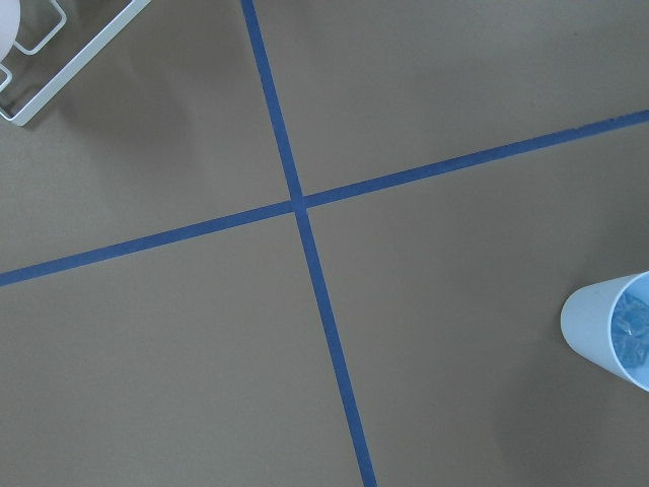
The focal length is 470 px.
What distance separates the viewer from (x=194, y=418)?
1.206 ft

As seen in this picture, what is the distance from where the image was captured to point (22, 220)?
1.246 feet

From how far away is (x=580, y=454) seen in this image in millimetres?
365

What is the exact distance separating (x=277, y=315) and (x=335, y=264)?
0.061 metres

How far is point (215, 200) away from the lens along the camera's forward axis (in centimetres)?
38.0

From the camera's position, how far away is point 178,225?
0.379 metres

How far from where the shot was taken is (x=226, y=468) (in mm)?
365

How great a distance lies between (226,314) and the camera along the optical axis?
0.373 metres

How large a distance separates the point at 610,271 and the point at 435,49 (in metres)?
0.228

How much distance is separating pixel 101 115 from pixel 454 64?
292 mm

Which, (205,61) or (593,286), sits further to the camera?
(205,61)

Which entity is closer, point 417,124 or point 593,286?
point 593,286

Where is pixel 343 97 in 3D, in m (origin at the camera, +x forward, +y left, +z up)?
(0.386, -0.015, 0.121)

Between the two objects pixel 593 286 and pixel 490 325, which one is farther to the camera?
pixel 490 325

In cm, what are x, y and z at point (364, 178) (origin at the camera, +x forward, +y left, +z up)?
(38.1, -3.2, 5.5)

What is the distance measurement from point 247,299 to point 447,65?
251mm

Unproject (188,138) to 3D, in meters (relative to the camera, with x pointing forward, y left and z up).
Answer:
(0.384, 0.111, 0.088)

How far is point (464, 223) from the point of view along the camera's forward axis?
378 mm

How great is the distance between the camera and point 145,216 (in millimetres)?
380

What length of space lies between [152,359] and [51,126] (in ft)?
0.682

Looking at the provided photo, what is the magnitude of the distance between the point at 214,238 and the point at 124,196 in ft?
0.267
